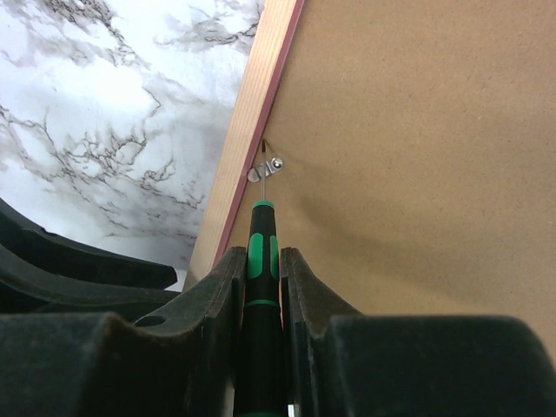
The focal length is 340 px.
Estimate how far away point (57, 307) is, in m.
0.144
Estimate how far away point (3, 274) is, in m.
0.121
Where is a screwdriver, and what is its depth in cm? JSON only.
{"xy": [259, 369], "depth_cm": 9.0}
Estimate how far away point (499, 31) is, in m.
0.141
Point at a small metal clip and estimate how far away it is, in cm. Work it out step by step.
Location: (274, 164)
Edge pixels: (247, 178), (281, 161)
Span in pixels = sqrt((281 - 247)**2 + (178 - 161)**2) = 38 px
Physical span ~ 2.2 cm
Depth = focal length * physical span / span in pixels = 340 * 2.2 / 38 = 19.7 cm
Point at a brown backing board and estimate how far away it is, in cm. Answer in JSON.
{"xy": [412, 125], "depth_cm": 16.1}
